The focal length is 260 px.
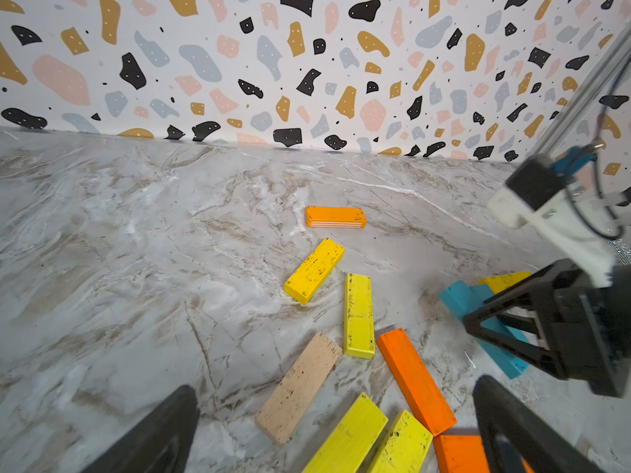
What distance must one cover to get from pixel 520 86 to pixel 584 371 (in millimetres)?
609

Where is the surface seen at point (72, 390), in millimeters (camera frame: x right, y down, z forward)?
(-186, 111, 207)

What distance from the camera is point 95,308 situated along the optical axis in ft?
0.825

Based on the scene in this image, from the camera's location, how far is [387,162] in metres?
0.535

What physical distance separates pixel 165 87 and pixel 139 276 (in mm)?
301

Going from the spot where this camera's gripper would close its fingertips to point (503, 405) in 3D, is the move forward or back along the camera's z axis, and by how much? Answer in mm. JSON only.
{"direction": "back", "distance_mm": 19}

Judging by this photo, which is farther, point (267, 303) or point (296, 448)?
point (267, 303)

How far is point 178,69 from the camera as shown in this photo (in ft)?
1.373

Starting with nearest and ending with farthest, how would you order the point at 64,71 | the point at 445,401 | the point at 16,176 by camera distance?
the point at 445,401 < the point at 16,176 < the point at 64,71

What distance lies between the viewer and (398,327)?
29.1 cm

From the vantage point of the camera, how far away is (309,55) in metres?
0.443

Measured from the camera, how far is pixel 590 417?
0.258 m

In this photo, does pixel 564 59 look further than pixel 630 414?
Yes

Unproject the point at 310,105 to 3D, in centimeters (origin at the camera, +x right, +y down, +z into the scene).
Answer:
(-0.7, -22.4, 49.7)

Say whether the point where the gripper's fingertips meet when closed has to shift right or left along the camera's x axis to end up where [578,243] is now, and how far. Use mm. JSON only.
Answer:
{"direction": "right", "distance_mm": 171}

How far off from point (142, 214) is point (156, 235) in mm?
41

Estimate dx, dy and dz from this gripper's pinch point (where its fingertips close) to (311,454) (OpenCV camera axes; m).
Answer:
(-0.006, 0.107, 0.110)

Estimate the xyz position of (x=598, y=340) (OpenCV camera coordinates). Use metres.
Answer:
(0.167, 0.058, 0.148)

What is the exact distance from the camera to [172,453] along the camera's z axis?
82mm

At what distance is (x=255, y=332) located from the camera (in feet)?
0.855

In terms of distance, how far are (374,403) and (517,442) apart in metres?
0.190

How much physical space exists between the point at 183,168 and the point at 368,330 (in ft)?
1.117

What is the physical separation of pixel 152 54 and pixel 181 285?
330 millimetres

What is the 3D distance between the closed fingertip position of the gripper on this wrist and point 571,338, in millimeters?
169

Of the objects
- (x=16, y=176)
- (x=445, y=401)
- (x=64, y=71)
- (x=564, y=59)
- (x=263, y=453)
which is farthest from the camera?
(x=564, y=59)

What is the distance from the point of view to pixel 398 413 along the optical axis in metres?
0.233

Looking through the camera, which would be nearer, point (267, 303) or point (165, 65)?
point (267, 303)
